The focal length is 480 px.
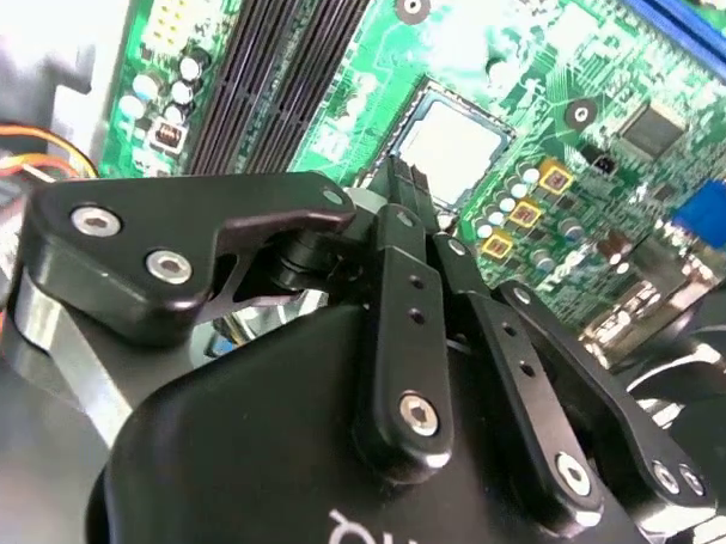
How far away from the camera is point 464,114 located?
0.573ft

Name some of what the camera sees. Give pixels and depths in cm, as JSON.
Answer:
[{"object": "cpu", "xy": [455, 144], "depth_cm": 17.9}, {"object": "motherboard", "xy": [606, 60], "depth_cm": 16.7}]

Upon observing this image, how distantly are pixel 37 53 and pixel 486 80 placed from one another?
6.63 inches

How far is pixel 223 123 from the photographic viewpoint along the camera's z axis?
176 millimetres

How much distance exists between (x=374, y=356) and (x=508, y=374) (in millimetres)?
28

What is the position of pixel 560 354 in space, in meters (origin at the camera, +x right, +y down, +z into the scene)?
(0.047, 0.020, 0.112)

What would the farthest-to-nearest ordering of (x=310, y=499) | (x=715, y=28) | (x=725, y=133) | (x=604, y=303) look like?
(x=604, y=303)
(x=725, y=133)
(x=715, y=28)
(x=310, y=499)

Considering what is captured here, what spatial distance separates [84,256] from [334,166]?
13.5 cm

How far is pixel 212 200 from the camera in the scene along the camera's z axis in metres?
0.092

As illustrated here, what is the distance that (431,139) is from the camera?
17.8 cm

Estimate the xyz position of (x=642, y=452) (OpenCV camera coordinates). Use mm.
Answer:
(56, 36, 93)

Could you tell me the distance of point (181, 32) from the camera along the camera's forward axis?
0.496 feet

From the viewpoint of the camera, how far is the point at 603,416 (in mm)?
104

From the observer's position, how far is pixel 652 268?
0.204m

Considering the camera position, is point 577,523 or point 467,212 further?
point 467,212

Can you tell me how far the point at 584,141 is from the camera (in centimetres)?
18.6

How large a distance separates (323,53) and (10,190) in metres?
0.136

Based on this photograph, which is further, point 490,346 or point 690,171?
point 690,171
